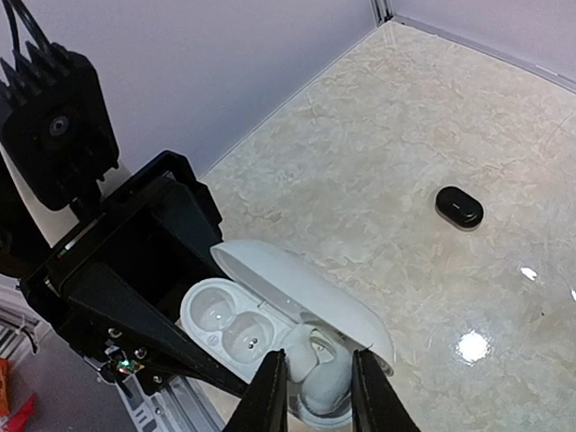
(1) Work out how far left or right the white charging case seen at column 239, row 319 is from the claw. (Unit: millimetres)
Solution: The side offset from the fingertips to the white charging case seen at column 239, row 319 works out to 25 millimetres left.
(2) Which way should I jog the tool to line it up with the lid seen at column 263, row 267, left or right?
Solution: Relative to my fingers, the lid seen at column 263, row 267 is on my left.
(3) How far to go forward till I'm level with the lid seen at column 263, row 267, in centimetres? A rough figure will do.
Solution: For the fingertips to be even with the lid seen at column 263, row 267, the arm must advance 2 centimetres.
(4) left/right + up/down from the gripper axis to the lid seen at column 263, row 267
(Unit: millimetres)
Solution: To center the lid seen at column 263, row 267 on the tool axis, the gripper moves 16 millimetres left and 20 millimetres up.
